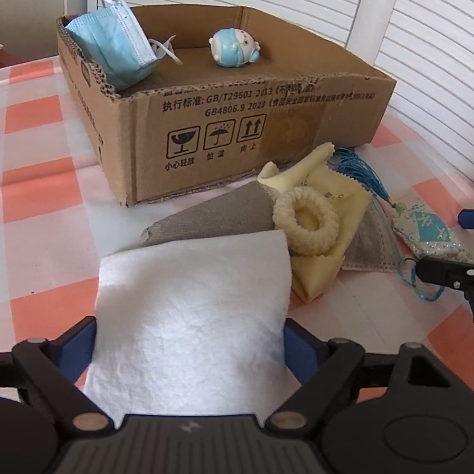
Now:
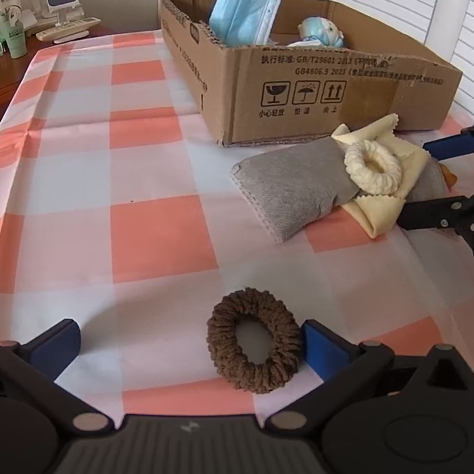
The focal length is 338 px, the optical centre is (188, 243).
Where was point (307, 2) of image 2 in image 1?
[218, 11]
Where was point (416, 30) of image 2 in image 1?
[338, 30]
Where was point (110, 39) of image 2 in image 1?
[7, 72]
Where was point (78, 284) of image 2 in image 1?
out of view
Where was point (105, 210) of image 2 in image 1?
[5, 306]
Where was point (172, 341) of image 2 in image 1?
hidden
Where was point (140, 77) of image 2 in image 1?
[35, 121]
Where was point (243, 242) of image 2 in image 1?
hidden
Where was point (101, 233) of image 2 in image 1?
[5, 339]
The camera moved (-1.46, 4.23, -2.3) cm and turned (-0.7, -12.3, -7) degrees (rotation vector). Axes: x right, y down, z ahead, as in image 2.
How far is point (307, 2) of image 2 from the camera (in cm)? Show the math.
In image 1: (218, 11)
Lens distortion: too large to triangulate
Depth by eye ≈ 35.8 cm
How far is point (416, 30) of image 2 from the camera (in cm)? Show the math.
In image 1: (338, 30)
Lens distortion: too large to triangulate
Depth by eye ≈ 38.7 cm
